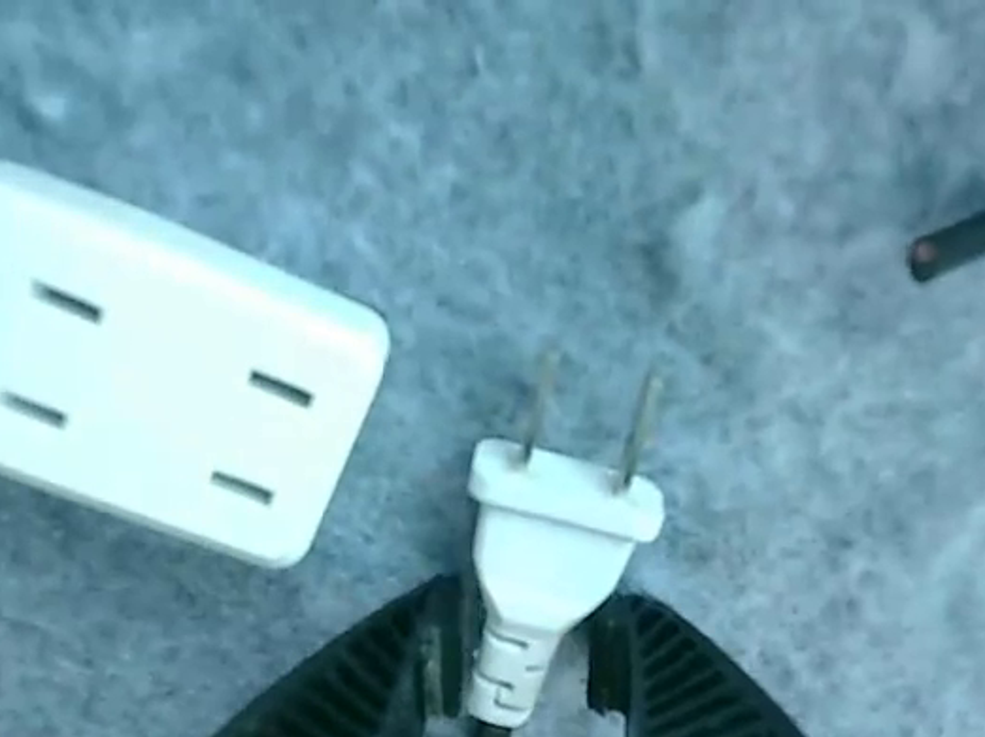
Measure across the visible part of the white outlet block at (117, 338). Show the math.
Actual span ~ 3.2 cm
Opposite edges: (57, 493), (164, 219)
Span in the image = sqrt((164 - 57)**2 + (493 - 219)**2) = 294 px
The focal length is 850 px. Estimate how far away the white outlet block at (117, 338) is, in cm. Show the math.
Depth = focal length * actual span / span in the image = 850 * 3.2 / 294 = 9.3 cm
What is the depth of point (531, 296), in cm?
10.3
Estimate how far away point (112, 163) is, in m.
0.096
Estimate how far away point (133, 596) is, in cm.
11.6
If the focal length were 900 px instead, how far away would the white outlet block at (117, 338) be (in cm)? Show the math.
Depth = focal length * actual span / span in the image = 900 * 3.2 / 294 = 9.8 cm
